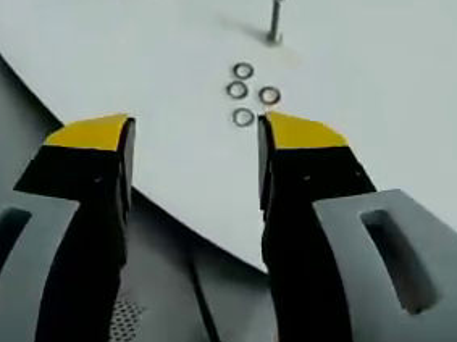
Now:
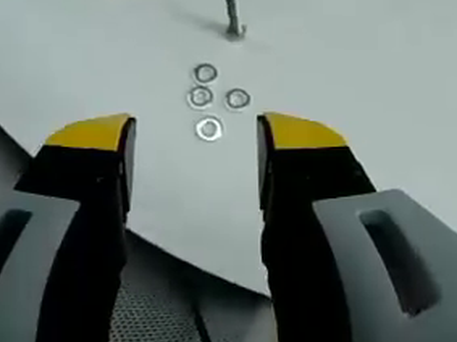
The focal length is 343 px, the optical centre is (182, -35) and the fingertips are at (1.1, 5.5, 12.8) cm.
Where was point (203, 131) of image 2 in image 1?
[237, 120]
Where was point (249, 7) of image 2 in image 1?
[287, 16]
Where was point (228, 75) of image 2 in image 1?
[263, 74]
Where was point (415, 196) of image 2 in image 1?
[415, 197]
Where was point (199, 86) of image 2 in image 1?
[236, 81]
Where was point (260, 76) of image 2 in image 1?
[293, 79]
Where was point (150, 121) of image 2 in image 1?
[186, 109]
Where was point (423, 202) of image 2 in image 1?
[423, 204]
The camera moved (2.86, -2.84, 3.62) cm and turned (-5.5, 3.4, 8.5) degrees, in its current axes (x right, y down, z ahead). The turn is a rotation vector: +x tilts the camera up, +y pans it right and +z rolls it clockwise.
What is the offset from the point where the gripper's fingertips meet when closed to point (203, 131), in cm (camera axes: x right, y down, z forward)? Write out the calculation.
Match in image 1: (237, 120)
Lens distortion: significant, but it mostly cancels in the depth
Corrected for the turn = (237, 120) rotated by (5.5, -3.4, -8.5) degrees = (234, 73)
Parallax in y = 73 − 131 = -58 px
Pixels from centre = 73 − (-35) = 108 px
Depth = (focal length × move down − pixels from centre × move ahead) ÷ parallax = (343 × (-2.84) − 108 × 3.62) ÷ (-58) = (-974.12 − 390.96) ÷ (-58) = -1365.08 ÷ (-58) = 23.5 cm
Right of the camera ≈ 1.5 cm
Down from the camera ≈ 12.5 cm
Offset = (right, down, depth) − fingertips = (1.5, 12.5, 23.5) − (1.1, 5.5, 12.8) = (0.4, 7.0, 10.7) cm
Between the fingers? no
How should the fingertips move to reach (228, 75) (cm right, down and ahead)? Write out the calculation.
Match in image 1: (263, 74)
Lens distortion: small
Corrected for the turn = (263, 74) rotated by (5.5, -3.4, -8.5) degrees = (252, 27)
Parallax in y = 27 − 75 = -48 px
Pixels from centre = 27 − (-35) = 62 px
Depth = (focal length × move down − pixels from centre × move ahead) ÷ parallax = (343 × (-2.84) − 62 × 3.62) ÷ (-48) = (-974.12 − 224.44) ÷ (-48) = -1198.56 ÷ (-48) = 25.0 cm
Right of the camera ≈ 3.5 cm
Down from the camera ≈ 8.3 cm
Offset = (right, down, depth) − fingertips = (3.5, 8.3, 25.0) − (1.1, 5.5, 12.8) = (2.4, 2.8, 12.2) cm
Between the fingers? no
